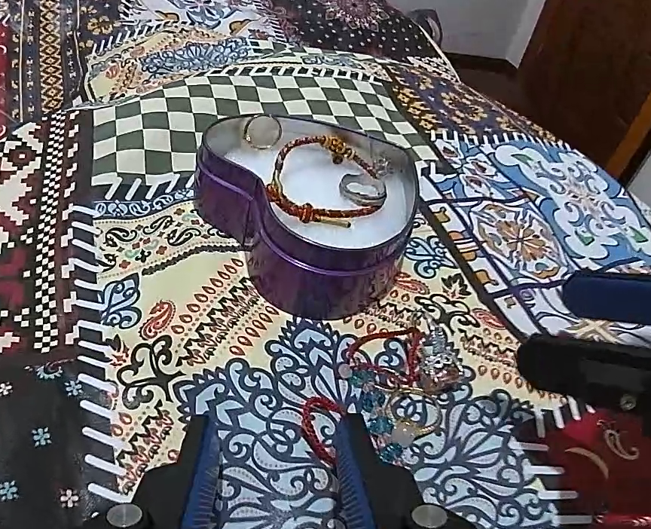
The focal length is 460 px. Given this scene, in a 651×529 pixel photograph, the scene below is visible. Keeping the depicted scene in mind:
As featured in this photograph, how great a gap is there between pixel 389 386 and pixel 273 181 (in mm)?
90

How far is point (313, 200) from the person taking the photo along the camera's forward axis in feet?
0.626

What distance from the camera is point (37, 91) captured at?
0.400 metres

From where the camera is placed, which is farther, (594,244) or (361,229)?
(594,244)

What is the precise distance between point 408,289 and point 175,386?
106 mm

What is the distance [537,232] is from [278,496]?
210 millimetres

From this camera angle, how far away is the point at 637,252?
28.1 centimetres

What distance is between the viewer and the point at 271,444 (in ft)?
0.427

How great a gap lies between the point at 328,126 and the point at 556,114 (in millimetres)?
1995

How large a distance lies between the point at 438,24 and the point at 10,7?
1.445 m

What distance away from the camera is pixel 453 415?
0.150 metres

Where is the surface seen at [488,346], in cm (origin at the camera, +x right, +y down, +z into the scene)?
(6.6, 3.2, 17.7)

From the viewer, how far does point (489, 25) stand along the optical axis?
1.825 m

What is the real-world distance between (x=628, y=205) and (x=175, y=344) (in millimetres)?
345

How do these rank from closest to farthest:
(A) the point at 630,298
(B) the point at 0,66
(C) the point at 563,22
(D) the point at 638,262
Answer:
1. (A) the point at 630,298
2. (D) the point at 638,262
3. (B) the point at 0,66
4. (C) the point at 563,22

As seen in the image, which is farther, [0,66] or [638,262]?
[0,66]

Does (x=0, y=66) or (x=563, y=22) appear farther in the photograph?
(x=563, y=22)

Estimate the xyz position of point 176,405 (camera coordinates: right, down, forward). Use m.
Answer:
(-0.049, 0.046, 0.142)

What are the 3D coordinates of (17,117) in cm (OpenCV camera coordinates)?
(-30.9, -16.1, 38.4)

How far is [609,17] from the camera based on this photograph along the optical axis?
1423mm

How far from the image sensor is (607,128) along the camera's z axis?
1.584m

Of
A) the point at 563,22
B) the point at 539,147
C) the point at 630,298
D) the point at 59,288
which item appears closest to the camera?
the point at 630,298

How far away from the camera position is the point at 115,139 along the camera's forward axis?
0.222 metres
